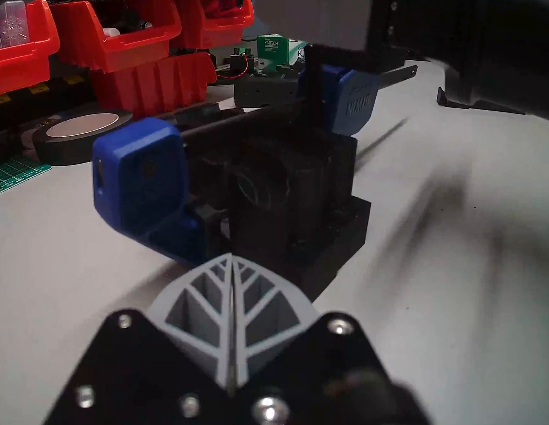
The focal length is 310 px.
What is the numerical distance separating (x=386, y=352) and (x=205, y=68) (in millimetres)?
417

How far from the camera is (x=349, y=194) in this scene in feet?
0.523

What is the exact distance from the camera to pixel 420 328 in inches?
5.07

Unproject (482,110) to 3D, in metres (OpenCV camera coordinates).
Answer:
(0.272, -0.127, 0.379)

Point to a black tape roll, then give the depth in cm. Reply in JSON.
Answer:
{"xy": [80, 135], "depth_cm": 26.4}

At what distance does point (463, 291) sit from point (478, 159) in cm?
16.7

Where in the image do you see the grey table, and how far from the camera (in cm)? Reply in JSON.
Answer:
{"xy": [443, 301], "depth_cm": 14.0}

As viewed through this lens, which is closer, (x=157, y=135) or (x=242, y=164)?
(x=157, y=135)

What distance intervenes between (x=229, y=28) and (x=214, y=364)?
411 millimetres

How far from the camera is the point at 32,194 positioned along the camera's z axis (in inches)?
8.65

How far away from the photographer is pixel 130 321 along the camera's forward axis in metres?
0.076

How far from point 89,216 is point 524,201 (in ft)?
0.990

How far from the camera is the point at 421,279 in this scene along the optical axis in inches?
5.96

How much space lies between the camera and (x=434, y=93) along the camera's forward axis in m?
0.451

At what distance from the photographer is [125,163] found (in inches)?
3.64

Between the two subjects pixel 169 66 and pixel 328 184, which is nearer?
pixel 328 184

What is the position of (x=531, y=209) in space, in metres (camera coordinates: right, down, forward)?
(0.173, 0.001, 0.195)

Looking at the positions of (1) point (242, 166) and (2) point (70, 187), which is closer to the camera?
(1) point (242, 166)

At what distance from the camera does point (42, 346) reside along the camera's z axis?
0.371 feet

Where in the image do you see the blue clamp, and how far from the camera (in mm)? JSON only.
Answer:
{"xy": [136, 179], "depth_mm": 99}
